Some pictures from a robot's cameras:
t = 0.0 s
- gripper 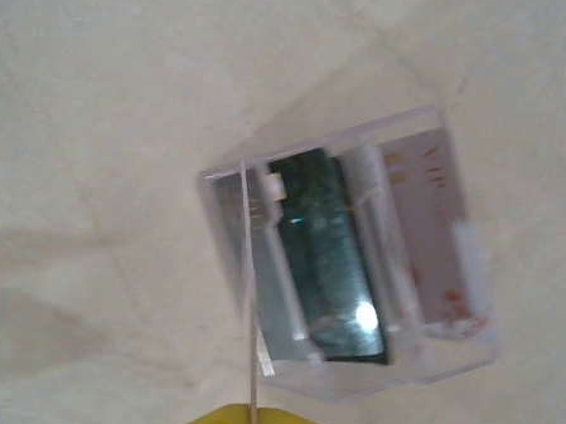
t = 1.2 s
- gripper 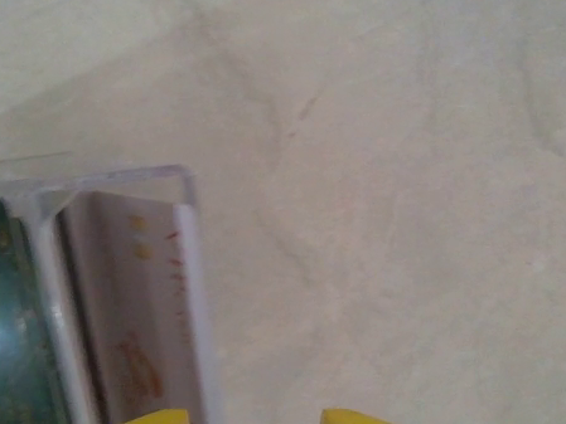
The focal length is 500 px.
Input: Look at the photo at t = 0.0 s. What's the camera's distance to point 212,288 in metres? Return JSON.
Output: {"result_m": 0.224}
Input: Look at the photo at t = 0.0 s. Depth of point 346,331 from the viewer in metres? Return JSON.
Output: {"result_m": 0.196}
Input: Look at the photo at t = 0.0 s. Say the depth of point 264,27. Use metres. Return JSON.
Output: {"result_m": 0.231}
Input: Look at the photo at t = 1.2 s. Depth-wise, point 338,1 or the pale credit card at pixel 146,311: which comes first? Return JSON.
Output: {"result": "pale credit card at pixel 146,311"}
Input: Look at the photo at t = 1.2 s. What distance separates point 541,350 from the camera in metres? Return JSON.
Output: {"result_m": 0.271}
